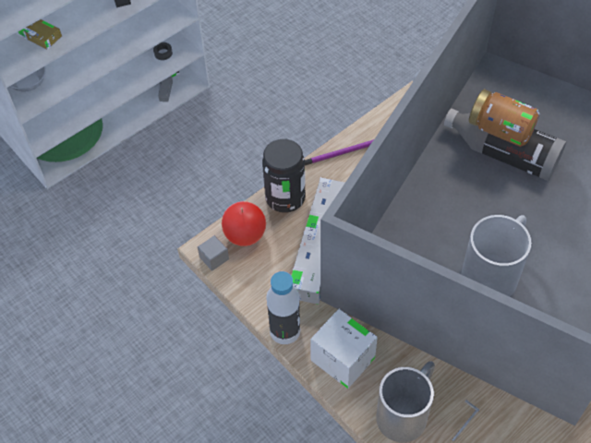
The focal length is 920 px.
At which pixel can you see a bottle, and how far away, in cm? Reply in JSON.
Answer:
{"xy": [283, 308], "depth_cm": 126.0}

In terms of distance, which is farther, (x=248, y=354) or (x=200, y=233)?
(x=248, y=354)

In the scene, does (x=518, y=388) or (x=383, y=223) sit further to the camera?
(x=383, y=223)

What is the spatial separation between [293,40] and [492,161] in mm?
1323

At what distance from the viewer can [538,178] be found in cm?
149.9

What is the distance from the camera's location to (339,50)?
269.7cm

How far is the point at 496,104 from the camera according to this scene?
1.418 metres

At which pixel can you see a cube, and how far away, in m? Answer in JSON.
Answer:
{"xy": [212, 253], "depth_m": 1.398}

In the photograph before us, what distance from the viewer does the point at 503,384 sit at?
1285mm

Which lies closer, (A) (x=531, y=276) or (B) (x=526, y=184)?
(A) (x=531, y=276)

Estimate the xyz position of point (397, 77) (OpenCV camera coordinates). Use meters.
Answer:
(0.291, -0.409, 2.632)

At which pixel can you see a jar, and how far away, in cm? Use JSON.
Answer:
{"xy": [503, 117], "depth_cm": 141.3}

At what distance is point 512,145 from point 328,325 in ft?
1.434

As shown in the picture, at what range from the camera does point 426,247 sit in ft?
4.694

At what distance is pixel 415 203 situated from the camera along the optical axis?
1.477 meters

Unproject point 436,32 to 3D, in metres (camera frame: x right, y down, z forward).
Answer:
(0.416, -0.557, 2.728)

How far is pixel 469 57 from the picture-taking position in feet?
5.092

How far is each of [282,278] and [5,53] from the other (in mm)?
1235

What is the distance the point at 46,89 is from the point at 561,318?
1.441 m

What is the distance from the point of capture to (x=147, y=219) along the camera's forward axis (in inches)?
93.75
